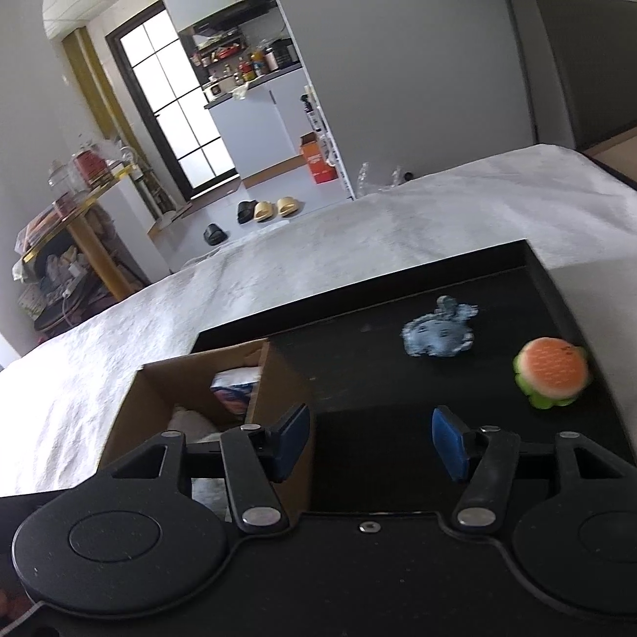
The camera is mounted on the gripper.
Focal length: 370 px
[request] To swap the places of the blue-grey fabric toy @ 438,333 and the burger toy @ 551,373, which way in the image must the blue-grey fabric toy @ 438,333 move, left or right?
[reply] right
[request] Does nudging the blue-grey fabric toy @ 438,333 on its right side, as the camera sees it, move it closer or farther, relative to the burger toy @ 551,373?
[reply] farther
